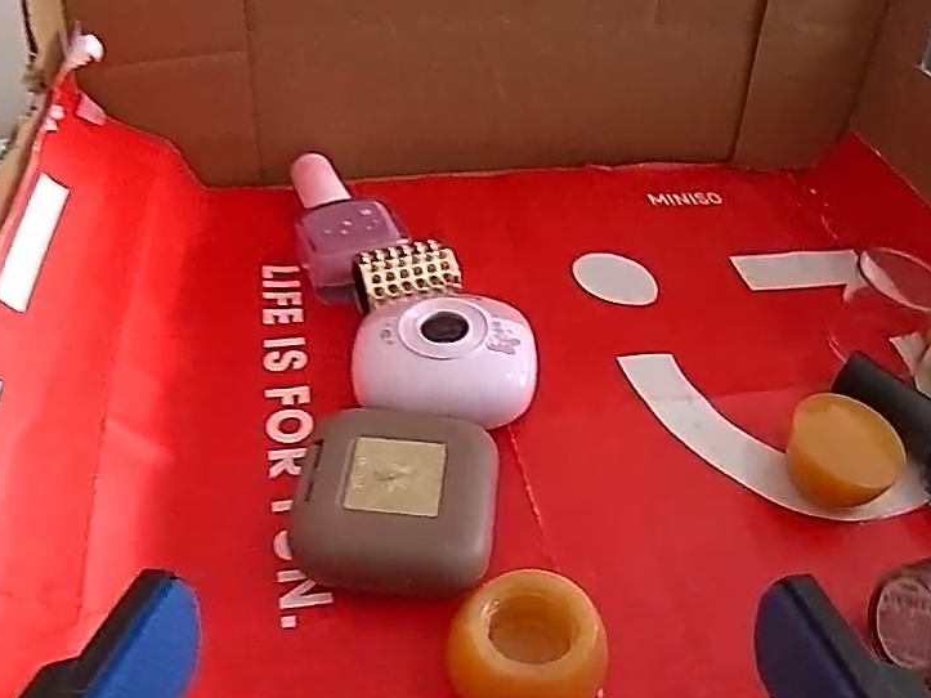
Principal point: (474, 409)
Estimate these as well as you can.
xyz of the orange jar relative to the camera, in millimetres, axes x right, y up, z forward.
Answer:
(13, -61, 168)
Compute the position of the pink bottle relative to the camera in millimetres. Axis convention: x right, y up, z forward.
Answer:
(-49, 52, 269)
